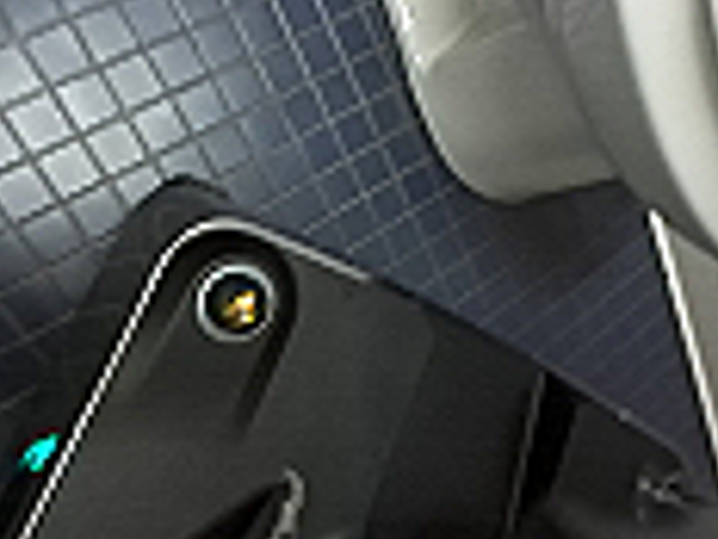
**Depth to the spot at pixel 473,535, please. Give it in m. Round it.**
0.52

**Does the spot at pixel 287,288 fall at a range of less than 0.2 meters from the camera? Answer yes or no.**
No

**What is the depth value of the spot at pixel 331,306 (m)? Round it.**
0.42

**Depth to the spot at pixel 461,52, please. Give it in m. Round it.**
0.70

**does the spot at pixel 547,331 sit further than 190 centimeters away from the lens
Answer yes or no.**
No

